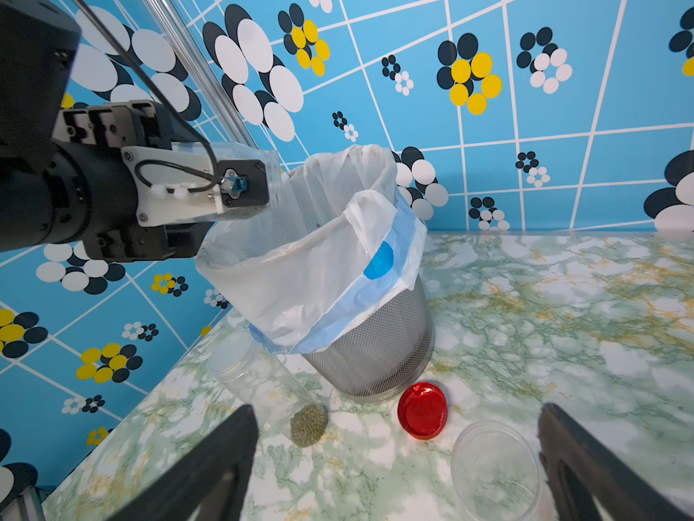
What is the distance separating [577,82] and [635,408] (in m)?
0.397

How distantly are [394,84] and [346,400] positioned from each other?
0.520 metres

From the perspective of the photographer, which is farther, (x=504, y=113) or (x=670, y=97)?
(x=504, y=113)

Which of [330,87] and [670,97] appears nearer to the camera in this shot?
[670,97]

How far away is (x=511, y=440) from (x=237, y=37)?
0.849 m

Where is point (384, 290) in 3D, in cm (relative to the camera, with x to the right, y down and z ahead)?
(3.2, 2.2, 23.3)

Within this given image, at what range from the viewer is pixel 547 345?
358 mm

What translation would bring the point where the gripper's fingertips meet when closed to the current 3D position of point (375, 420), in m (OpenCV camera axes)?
(0.026, 0.153, 0.302)

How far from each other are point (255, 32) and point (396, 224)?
60.6cm

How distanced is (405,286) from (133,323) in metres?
0.714

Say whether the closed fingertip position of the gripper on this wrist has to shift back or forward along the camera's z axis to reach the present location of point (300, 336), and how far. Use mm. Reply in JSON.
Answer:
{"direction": "forward", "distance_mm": 185}

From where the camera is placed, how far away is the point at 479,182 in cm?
55.3

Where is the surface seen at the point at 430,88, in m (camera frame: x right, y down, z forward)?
(0.152, -0.288, 0.499)

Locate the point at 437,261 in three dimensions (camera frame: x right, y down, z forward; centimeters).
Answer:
(19.0, 0.1, 57.7)

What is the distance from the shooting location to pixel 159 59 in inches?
28.19

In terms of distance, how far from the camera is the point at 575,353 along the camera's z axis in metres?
0.335

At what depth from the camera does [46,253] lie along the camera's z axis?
621 mm

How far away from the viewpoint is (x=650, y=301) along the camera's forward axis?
0.334 m

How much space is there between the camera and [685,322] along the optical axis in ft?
0.981

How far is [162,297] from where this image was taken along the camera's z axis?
75.7cm

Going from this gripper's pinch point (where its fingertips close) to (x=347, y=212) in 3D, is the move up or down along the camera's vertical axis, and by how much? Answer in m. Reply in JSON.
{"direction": "up", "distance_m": 0.088}

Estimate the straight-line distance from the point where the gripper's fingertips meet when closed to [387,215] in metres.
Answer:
0.189

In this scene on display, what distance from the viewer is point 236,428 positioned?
0.098 m

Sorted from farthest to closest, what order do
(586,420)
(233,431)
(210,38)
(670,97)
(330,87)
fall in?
(210,38) → (330,87) → (670,97) → (586,420) → (233,431)

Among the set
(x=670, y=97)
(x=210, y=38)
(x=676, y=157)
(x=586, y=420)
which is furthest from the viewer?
(x=210, y=38)

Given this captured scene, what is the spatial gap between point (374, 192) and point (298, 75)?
50.6cm

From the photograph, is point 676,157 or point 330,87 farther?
point 330,87
